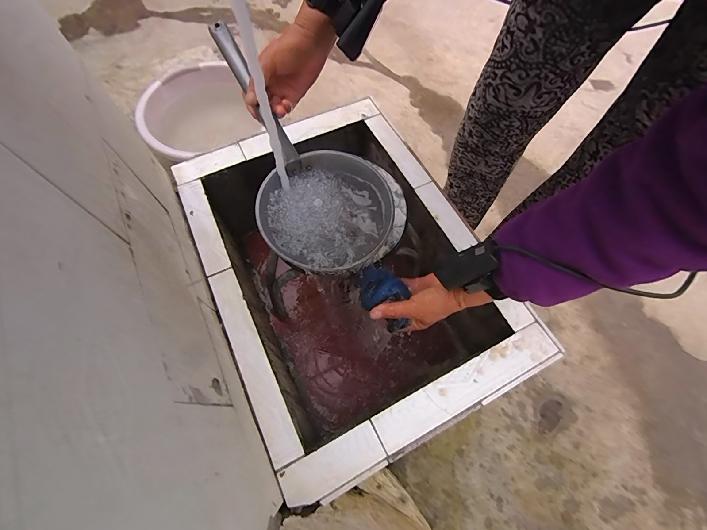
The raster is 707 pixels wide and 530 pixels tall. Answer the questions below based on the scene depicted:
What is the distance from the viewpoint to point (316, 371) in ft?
2.04

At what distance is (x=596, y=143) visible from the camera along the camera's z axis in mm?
492

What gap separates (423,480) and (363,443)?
442 mm

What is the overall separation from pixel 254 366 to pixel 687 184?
0.46 m

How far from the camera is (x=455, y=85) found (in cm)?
122.4

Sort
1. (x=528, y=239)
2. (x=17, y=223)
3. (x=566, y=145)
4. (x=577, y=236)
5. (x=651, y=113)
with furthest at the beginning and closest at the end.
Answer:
(x=566, y=145)
(x=651, y=113)
(x=528, y=239)
(x=577, y=236)
(x=17, y=223)

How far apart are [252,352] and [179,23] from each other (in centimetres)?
157.2

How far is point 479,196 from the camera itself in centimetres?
71.5

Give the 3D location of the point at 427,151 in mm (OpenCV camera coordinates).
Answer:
(260, -396, 1117)

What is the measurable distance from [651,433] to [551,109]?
0.84m

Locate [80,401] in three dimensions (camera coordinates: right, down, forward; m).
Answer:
(-0.121, 0.061, 0.142)

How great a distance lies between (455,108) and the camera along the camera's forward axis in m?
1.22

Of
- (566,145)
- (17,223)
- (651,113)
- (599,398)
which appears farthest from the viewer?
(566,145)

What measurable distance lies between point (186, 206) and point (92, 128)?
220mm

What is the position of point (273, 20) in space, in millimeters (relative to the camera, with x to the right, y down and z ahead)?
(-354, -1083, 1411)

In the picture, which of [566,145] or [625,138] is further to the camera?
[566,145]

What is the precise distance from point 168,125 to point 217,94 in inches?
6.99

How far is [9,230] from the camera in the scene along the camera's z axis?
14.6 centimetres

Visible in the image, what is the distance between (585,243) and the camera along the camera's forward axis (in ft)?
0.90

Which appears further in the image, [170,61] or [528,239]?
[170,61]

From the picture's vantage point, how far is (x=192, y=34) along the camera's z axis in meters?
1.29

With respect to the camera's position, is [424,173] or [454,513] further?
[454,513]

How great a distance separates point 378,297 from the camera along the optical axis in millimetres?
433
